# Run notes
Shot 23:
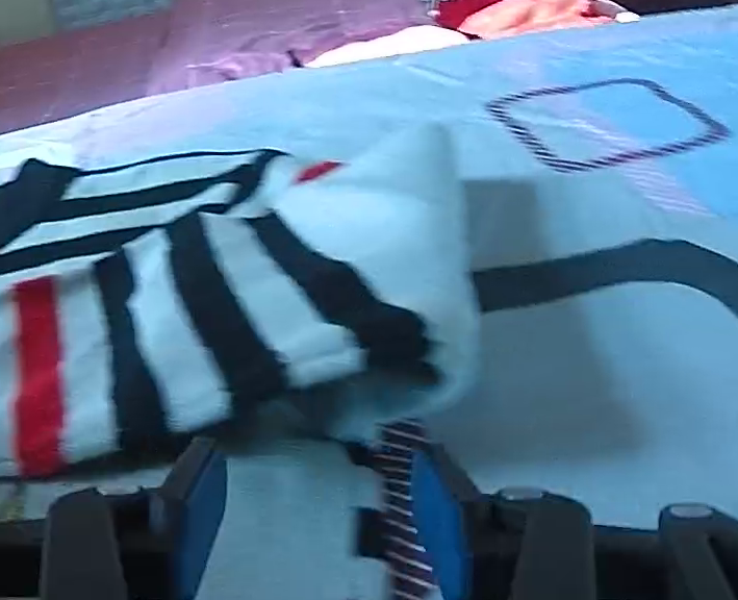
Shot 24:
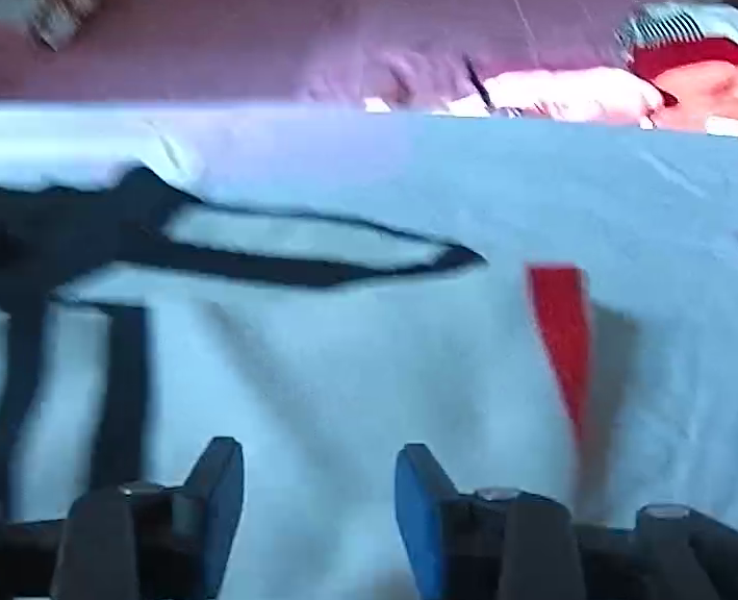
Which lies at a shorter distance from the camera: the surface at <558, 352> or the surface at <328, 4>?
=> The surface at <558, 352>.
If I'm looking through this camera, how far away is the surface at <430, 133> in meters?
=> 0.415 m.
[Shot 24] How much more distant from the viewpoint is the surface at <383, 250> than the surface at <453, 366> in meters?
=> 0.070 m.
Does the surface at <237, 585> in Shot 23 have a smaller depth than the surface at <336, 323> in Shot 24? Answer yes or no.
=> Yes.
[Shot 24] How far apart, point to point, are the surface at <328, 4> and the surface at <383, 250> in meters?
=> 1.582 m.
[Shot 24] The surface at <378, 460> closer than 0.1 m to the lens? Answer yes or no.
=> No.
